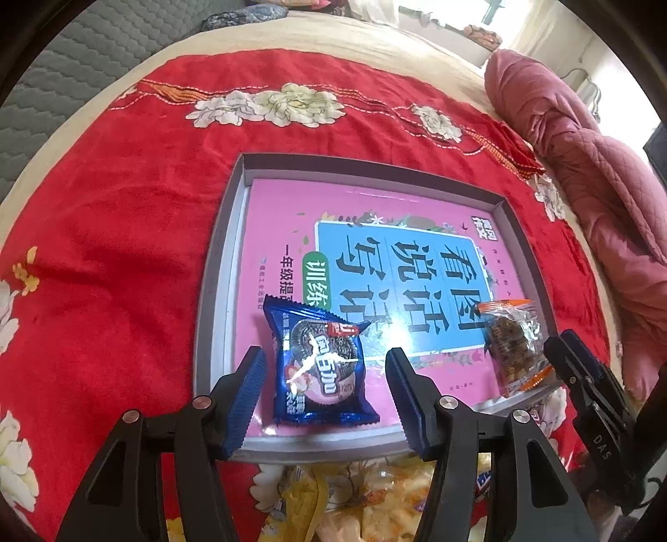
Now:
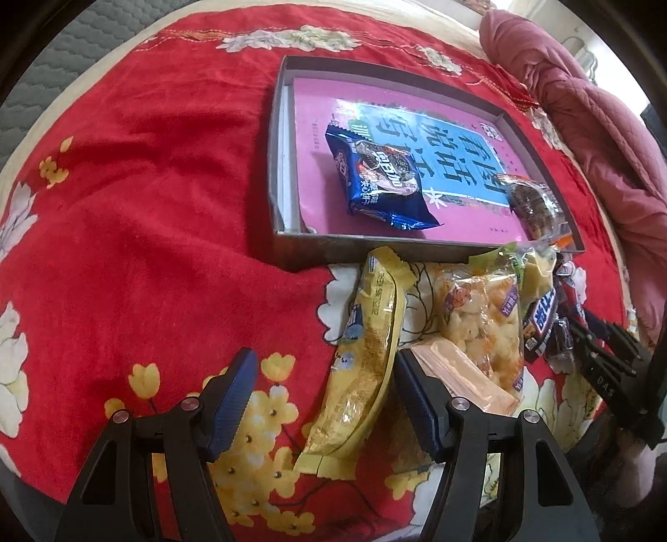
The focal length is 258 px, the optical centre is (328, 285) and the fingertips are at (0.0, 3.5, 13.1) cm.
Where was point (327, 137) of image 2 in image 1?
[265, 312]
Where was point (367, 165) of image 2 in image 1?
[299, 365]
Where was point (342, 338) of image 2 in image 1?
[271, 514]
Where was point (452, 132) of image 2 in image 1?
[434, 248]
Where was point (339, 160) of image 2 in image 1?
[274, 349]
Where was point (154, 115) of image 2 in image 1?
[100, 242]
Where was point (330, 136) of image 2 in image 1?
[267, 312]
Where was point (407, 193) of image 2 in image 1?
[338, 401]
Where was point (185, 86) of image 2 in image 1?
[134, 194]
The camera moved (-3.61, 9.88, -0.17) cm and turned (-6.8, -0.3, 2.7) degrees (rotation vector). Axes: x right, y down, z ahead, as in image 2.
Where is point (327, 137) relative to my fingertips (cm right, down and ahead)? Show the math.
Same point in image 1: (265, 312)
Lens distortion: too large to triangulate
Depth by eye ≈ 15.2 cm
Right of the camera ≈ 0.0 cm
Down from the camera ≈ -9.9 cm
From the fingertips = (right, down, depth) − fingertips = (0.0, -9.9, 15.2) − (0.0, 3.5, 13.1) = (0.0, -13.4, 2.1) cm
Would closing now pinch that exact spot? no
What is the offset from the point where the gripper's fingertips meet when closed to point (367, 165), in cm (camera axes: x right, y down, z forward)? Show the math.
Same point in image 1: (299, 365)
Lens distortion: too large to triangulate
Depth by eye ≈ 13.9 cm
Right of the camera ≈ 2.3 cm
Down from the camera ≈ -7.1 cm
From the fingertips = (right, down, depth) − fingertips = (2.3, -7.1, 13.9) − (0.0, 3.5, 13.1) = (2.3, -10.6, 0.8) cm
Would closing now pinch that exact spot? no
